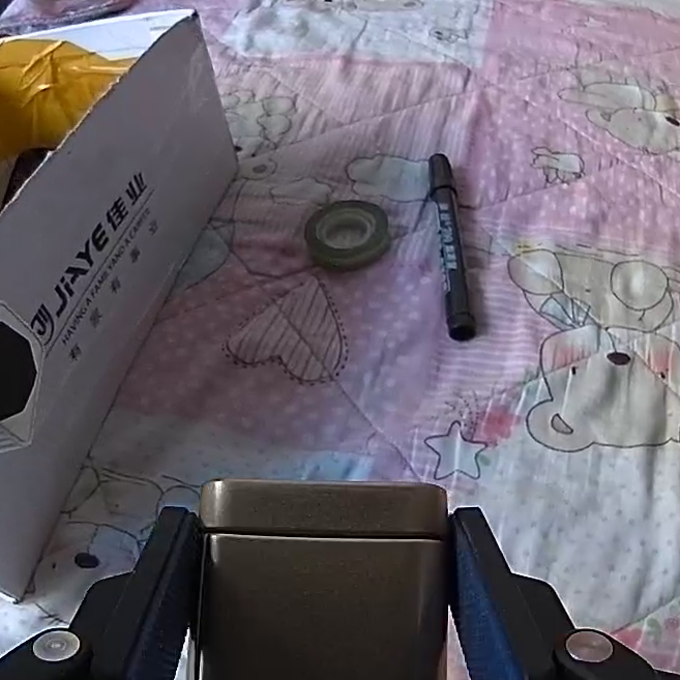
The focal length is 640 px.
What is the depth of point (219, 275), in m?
0.36
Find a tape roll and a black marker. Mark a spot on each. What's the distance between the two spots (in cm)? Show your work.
Tape roll: at (350, 235), depth ≈ 35.6 cm
Black marker: at (441, 184), depth ≈ 35.7 cm
Gap across the image ≈ 6.2 cm
Depth gap = 35.7 - 35.6 = 0.1 cm
Distance = √(gap across the image² + depth gap²) = √(6.2² + 0.1²) = 6.2 cm
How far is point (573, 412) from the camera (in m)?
0.27
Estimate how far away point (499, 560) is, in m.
0.10
